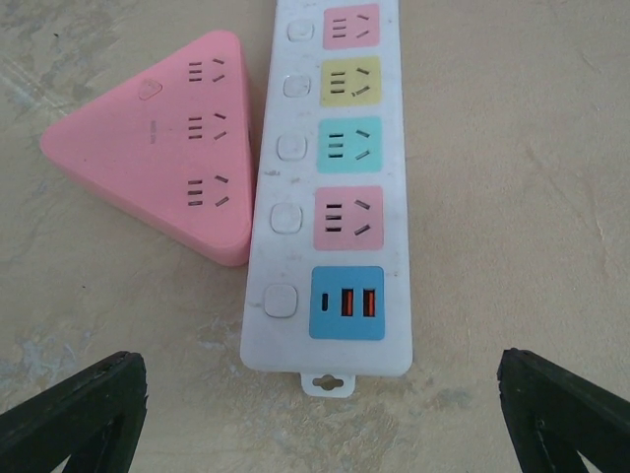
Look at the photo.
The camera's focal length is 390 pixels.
Sweeping your gaze up the frame from its lower edge, which would you notice first, the blue USB outlet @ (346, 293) or the socket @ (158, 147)? Answer: The blue USB outlet
Which way, left or right in the camera view, would the socket need to slide to close the horizontal gap with the blue USB outlet? Answer: Right
Swinging the camera to the right, is the socket lost from view earlier or later than the middle of the current shot? Answer: Earlier
